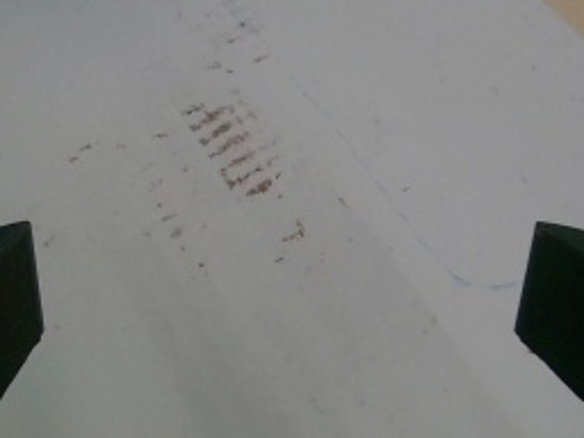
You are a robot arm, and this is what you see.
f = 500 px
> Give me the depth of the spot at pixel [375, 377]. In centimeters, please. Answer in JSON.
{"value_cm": 25.2}
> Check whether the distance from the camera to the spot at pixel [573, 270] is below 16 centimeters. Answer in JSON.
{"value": true}
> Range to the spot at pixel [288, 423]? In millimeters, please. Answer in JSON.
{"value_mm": 236}
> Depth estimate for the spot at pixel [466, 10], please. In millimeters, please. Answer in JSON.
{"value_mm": 370}
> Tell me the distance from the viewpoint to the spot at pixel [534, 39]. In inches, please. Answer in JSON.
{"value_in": 14.5}
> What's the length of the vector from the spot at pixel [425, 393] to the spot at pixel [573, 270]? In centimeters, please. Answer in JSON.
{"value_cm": 18.6}
